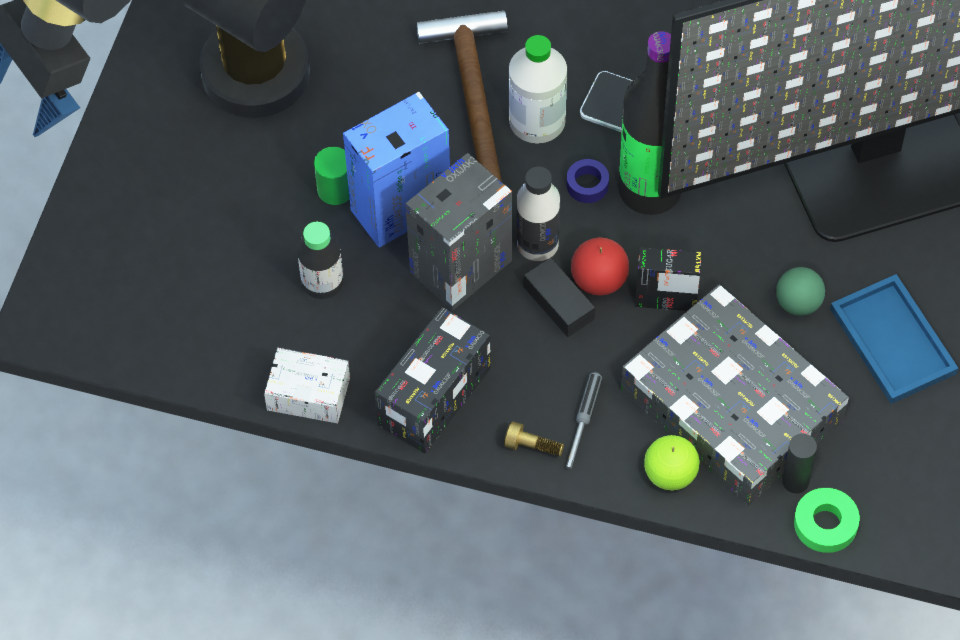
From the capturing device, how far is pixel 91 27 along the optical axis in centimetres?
431.1

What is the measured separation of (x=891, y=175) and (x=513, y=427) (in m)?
0.572

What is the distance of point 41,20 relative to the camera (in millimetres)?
2783

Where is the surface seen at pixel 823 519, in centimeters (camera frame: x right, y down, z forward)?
(38.5, 22.4, 308.3)

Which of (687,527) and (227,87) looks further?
(227,87)

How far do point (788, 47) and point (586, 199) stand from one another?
378 mm

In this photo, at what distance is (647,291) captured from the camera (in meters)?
3.186

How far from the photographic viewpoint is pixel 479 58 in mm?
3397

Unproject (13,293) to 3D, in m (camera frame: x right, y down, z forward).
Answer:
(-0.549, -0.031, 3.239)

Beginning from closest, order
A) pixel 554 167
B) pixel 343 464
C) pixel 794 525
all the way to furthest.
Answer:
pixel 794 525, pixel 554 167, pixel 343 464

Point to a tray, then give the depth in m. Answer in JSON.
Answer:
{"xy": [893, 338], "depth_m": 3.192}

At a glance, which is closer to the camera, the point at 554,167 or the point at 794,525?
the point at 794,525

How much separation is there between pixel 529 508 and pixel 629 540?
0.489 feet

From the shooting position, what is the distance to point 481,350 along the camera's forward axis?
311.4cm

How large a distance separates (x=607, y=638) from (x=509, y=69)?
922mm

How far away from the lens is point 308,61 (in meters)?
3.363

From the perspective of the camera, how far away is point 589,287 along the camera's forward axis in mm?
3192

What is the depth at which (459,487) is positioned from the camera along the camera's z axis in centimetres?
390.9
